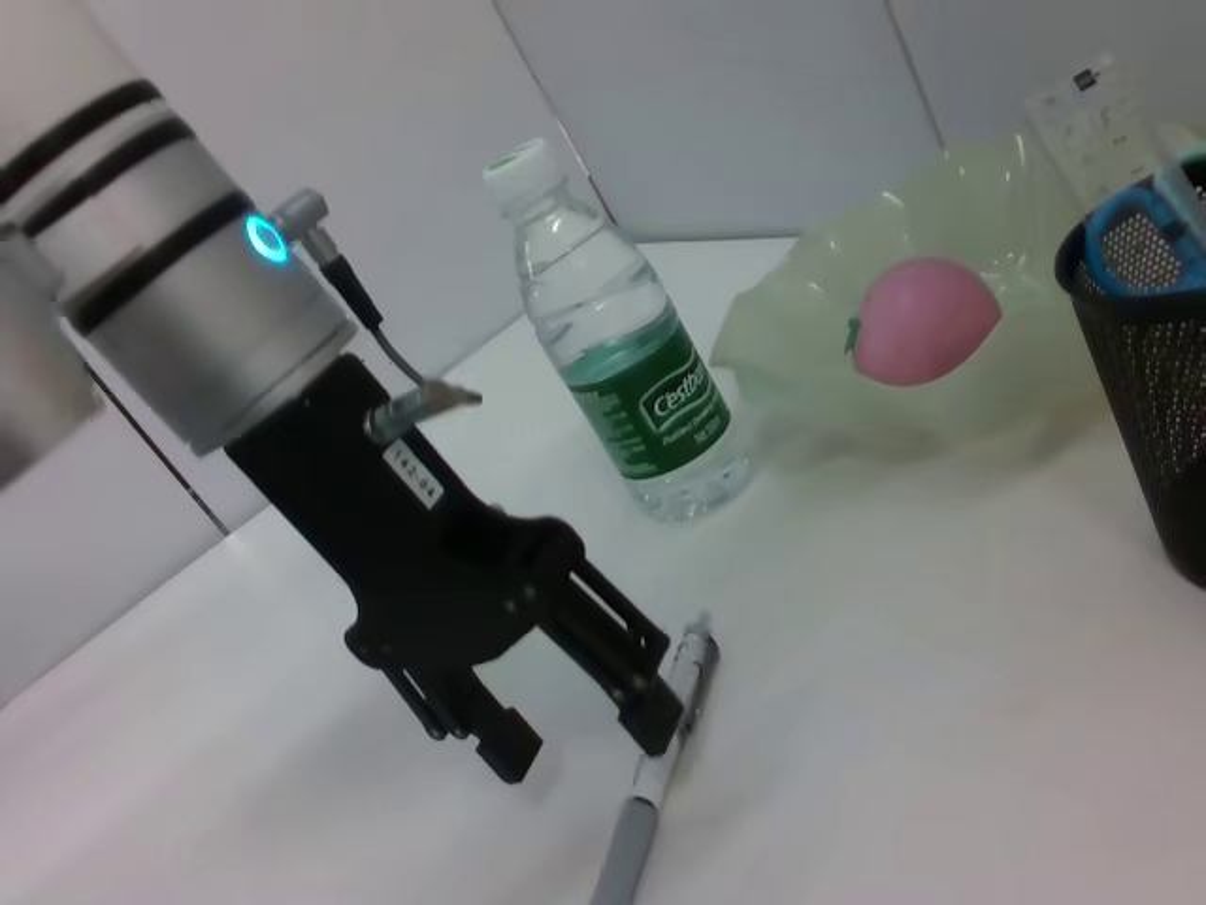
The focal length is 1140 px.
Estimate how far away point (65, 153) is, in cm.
27.6
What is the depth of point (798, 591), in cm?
44.4
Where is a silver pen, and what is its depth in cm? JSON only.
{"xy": [656, 770], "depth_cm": 39.2}
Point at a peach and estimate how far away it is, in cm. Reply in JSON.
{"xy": [924, 317], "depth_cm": 46.5}
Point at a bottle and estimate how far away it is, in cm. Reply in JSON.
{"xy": [632, 359], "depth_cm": 48.7}
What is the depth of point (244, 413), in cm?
30.4
